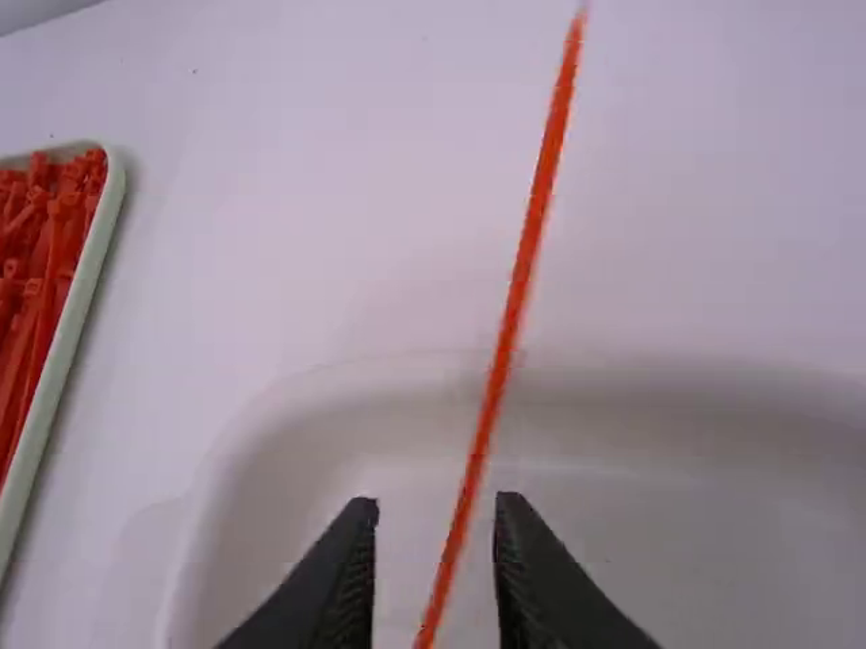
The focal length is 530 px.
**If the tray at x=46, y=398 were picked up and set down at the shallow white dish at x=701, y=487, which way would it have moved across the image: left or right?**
Right.

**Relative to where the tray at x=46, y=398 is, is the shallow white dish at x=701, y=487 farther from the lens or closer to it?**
Closer.

